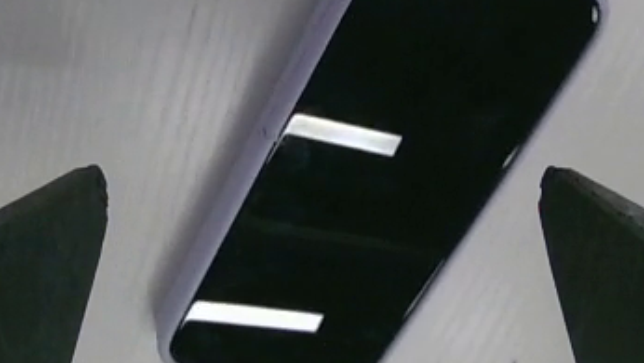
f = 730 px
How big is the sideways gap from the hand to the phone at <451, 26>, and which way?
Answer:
right by 3.2 cm
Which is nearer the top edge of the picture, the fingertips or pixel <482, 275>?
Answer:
the fingertips
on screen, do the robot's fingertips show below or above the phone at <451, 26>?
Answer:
below
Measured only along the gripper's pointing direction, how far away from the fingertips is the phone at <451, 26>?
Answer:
4.8 cm
